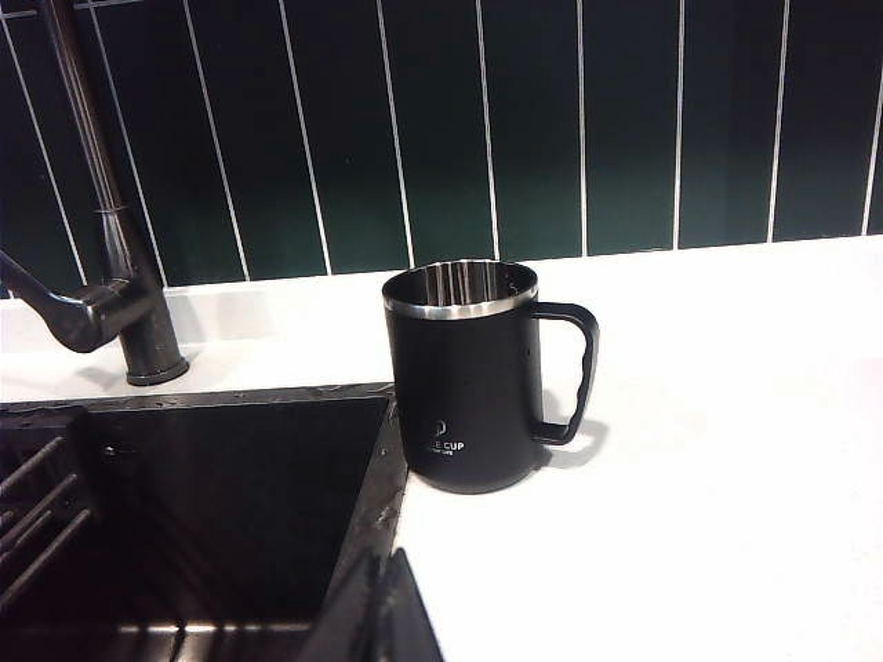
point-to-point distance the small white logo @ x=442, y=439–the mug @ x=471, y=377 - 1.5 inches
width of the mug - 4.2 inches
